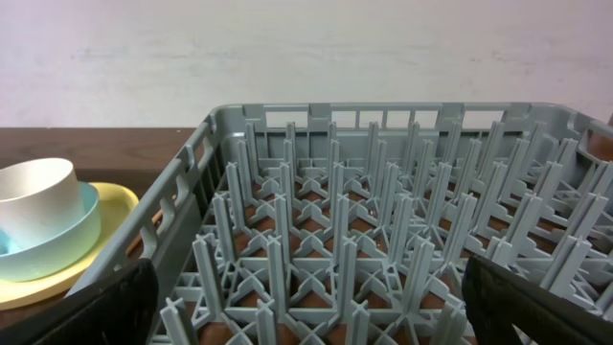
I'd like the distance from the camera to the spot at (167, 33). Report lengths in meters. 0.533 meters
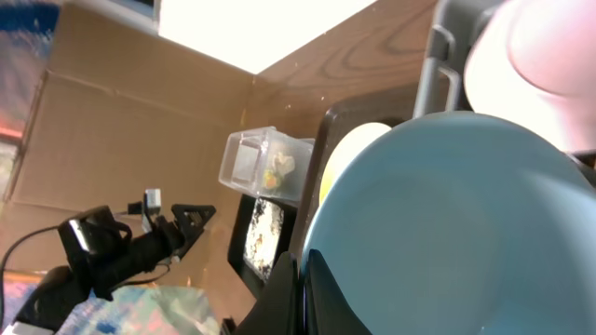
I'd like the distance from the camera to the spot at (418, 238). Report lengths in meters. 0.128 meters
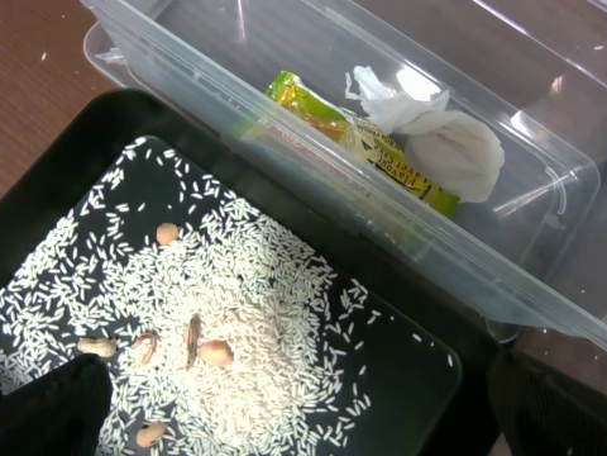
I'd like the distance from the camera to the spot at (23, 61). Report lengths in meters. 0.265 meters
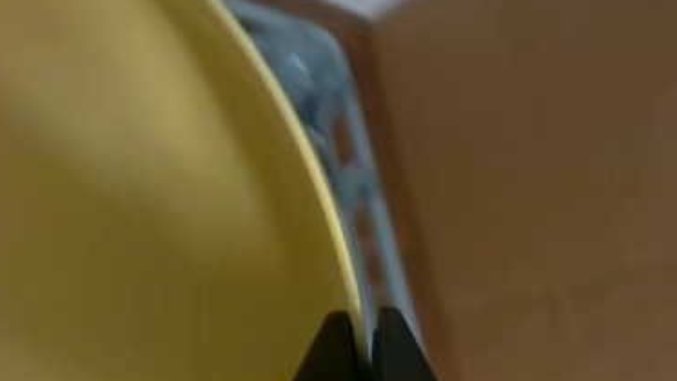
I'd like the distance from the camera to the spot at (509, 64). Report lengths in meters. 0.666 meters
